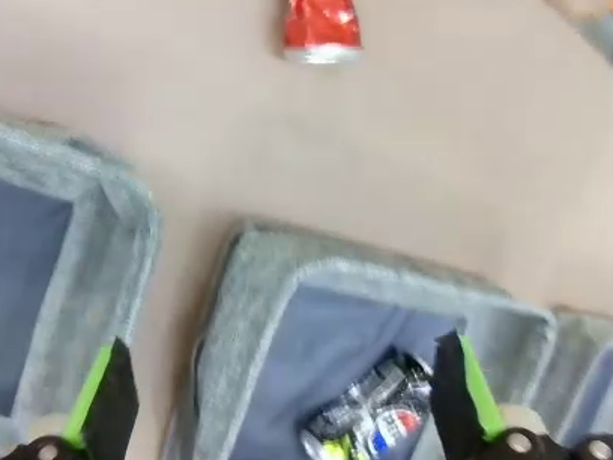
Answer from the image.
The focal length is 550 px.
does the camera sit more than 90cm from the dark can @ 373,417 Nope.
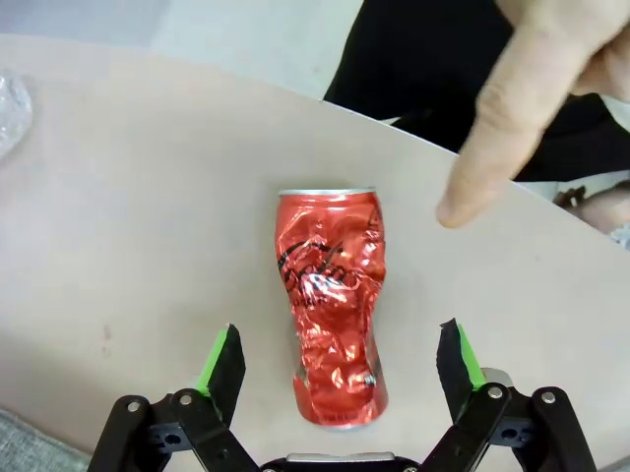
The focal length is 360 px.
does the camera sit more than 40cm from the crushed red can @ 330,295 Nope.
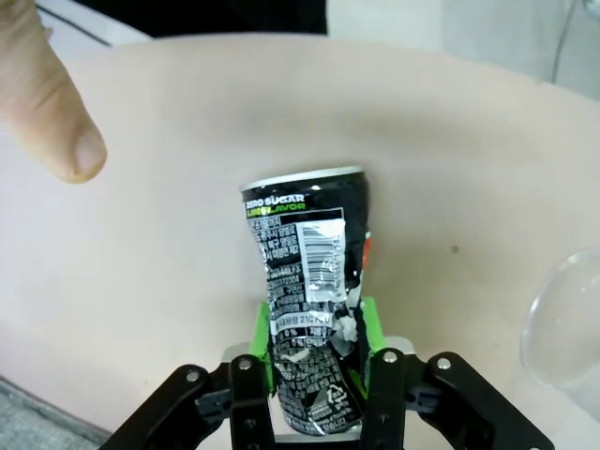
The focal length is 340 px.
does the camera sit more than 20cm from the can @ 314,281 Nope.
